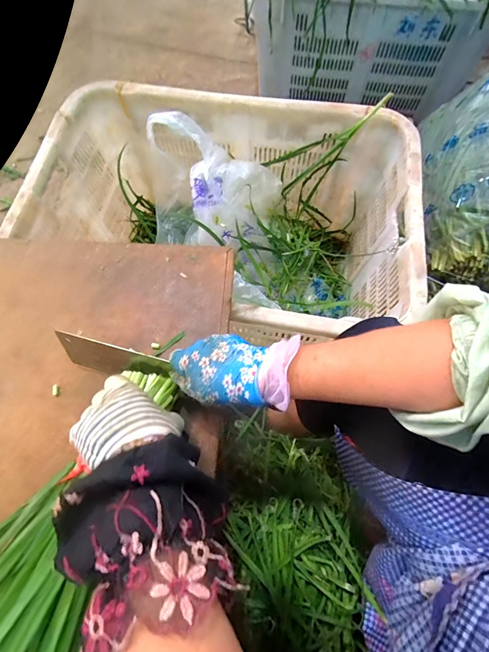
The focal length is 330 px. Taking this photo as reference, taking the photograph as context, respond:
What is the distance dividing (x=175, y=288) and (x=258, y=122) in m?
0.409

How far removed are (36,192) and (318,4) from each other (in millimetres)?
746

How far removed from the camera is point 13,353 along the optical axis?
0.444 m

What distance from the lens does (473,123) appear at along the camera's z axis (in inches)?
25.59

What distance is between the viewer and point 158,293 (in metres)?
0.466

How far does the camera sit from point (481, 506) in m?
0.317

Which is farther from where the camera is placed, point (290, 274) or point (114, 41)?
point (114, 41)

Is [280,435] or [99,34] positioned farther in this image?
[99,34]

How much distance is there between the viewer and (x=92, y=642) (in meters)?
0.210

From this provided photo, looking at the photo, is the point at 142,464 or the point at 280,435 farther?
the point at 280,435

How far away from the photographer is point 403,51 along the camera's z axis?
0.811m

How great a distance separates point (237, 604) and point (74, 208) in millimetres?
742

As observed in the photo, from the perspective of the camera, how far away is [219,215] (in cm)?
62.3

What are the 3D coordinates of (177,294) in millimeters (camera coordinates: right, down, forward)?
(-93, -45, 466)

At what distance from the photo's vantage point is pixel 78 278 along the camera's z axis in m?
0.493

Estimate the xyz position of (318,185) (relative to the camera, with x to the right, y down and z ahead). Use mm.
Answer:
(175, -329, 771)

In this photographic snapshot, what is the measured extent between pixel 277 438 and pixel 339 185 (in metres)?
0.577

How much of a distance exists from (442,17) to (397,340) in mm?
904

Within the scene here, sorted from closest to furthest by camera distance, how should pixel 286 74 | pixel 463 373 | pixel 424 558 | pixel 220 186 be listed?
pixel 463 373, pixel 424 558, pixel 220 186, pixel 286 74

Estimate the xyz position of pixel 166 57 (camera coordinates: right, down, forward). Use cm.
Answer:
(-26.7, -92.0, 112.6)

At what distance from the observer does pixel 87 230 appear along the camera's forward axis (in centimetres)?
72.0

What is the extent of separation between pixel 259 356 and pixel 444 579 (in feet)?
0.946

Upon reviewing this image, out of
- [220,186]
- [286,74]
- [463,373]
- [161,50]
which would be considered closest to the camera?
[463,373]
